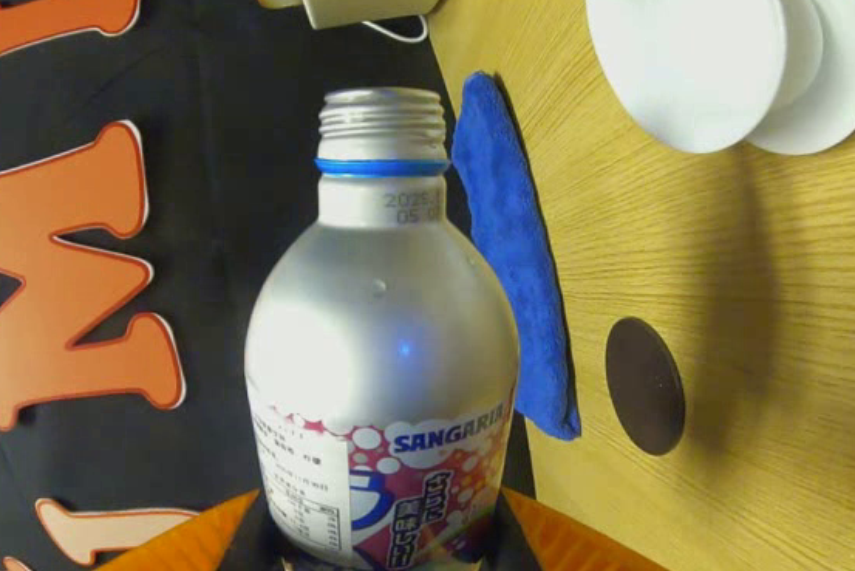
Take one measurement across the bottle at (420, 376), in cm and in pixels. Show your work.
True span: about 5.6 cm
Opposite edges: (246, 376), (515, 376)
Span in the image = 515 - 246 = 269 px
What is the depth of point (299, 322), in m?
0.092
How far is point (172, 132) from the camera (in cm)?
50.9
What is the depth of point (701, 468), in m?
0.201
